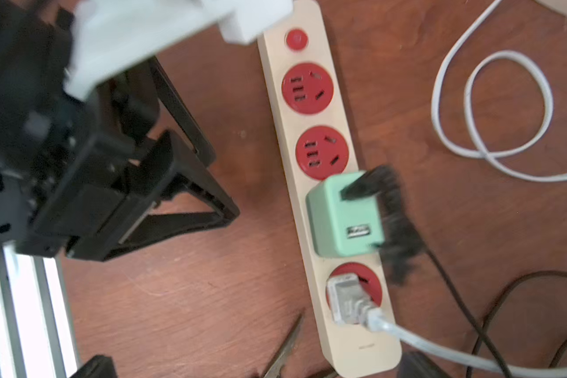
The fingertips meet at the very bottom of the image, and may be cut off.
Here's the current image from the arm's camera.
Quick one: is the green adapter near 348,233 leftward of the tool tip? Answer: no
How much more must the gripper move forward for its fingers to be level with the power strip near 306,103? A rough figure will do. Answer: 149 millimetres in the pointing direction.
How far to go forward till I'm level with the red switch near 294,39? A rough figure will do. Answer: Still 173 millimetres.
In the picture from the camera on the wrist, what's the up/down difference between the power strip near 306,103 and the gripper's direction line? A rough figure will do. Answer: Around 54 millimetres up, I think.
